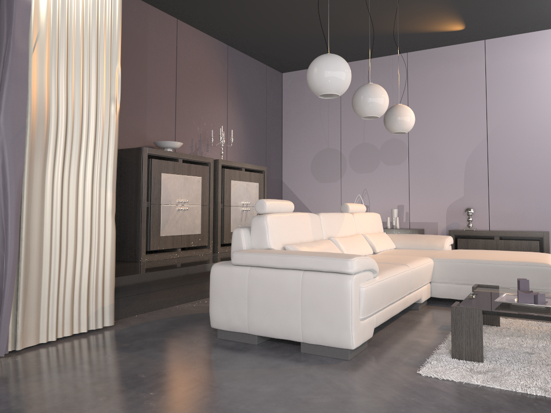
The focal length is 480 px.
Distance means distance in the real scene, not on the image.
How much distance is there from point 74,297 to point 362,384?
1.82 meters

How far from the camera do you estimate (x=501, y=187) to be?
235 inches

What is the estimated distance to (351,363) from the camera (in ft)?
7.93

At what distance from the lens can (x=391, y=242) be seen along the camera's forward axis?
15.4 feet

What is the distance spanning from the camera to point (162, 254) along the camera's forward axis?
15.2 ft

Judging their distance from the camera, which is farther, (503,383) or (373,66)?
(373,66)

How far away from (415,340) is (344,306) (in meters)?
0.70

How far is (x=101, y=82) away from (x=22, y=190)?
0.90 meters

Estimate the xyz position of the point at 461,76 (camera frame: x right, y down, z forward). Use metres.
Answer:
(2.45, -1.40, 6.27)

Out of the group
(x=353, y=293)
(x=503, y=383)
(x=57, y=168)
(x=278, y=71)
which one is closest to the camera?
(x=503, y=383)

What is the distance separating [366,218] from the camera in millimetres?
4637

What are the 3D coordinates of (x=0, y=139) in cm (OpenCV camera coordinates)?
(-139, -22, 242)

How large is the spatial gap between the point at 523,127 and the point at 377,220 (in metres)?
2.48

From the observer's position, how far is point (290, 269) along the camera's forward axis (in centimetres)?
267

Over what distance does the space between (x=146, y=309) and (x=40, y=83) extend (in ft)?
5.92

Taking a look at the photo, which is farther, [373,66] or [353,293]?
[373,66]

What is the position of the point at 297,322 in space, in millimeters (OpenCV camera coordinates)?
(121, 757, 2588)

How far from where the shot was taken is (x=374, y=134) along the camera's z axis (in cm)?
683

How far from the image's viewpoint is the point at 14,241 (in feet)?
7.92

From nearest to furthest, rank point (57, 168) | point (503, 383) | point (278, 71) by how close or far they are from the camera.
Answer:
point (503, 383), point (57, 168), point (278, 71)

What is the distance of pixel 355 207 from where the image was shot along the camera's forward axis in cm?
463

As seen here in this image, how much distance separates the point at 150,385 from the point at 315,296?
93 centimetres

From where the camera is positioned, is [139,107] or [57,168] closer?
[57,168]
